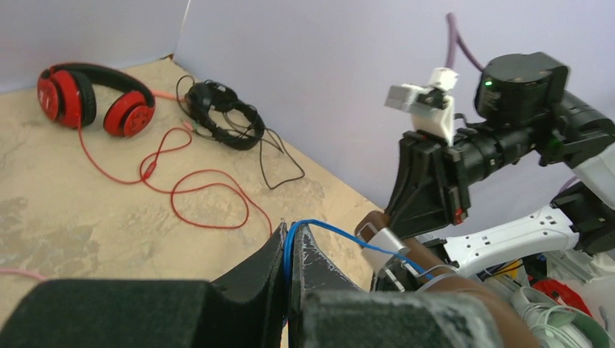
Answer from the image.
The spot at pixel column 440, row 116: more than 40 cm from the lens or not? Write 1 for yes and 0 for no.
0
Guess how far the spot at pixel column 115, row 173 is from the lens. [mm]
Approximately 497 mm.
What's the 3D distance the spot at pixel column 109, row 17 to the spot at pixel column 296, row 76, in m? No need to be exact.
Somewhere around 0.41 m.
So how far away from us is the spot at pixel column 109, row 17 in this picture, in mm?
Estimated at 604 mm.
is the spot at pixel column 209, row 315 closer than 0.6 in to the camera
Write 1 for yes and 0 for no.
0
